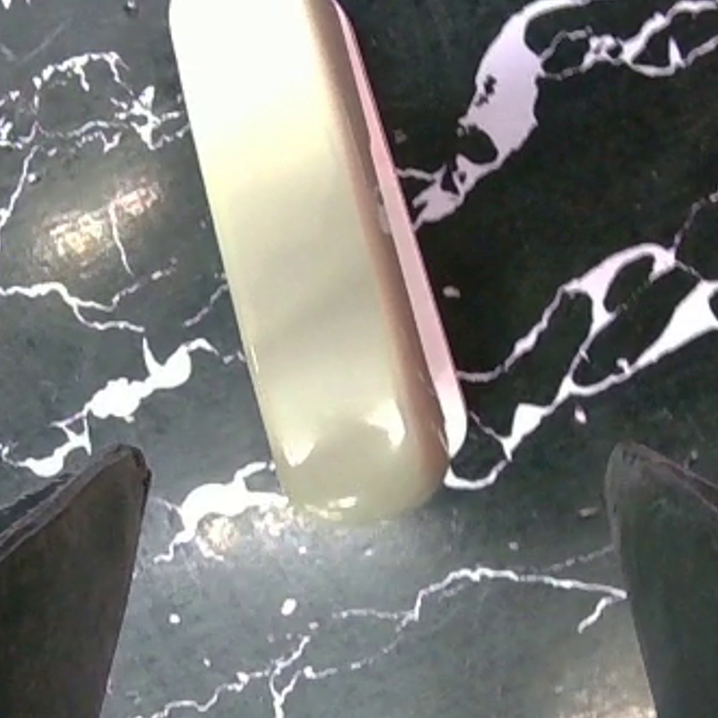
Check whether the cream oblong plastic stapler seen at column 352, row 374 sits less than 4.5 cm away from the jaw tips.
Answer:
Yes.
